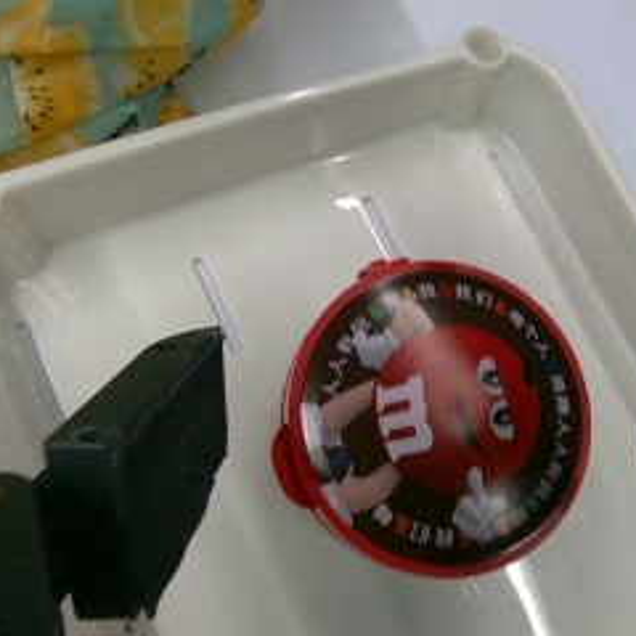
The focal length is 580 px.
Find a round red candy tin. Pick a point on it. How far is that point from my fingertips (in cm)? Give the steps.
Where the fingertips would meet: pixel (426, 351), depth: about 11.2 cm
Round red candy tin: pixel (430, 446), depth: about 11.2 cm
Forward = object depth - fingertip depth = 11.2 - 11.2 = 0.0 cm
Right of the fingertips: about 0.1 cm
Down from the fingertips: about 1.9 cm
Distance = sqrt(forward^2 + right^2 + down^2) = sqrt(0.0^2 + 0.1^2 + 1.9^2) = 1.9 cm
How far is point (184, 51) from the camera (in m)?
0.161
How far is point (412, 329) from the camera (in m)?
0.118
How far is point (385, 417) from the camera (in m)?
0.112
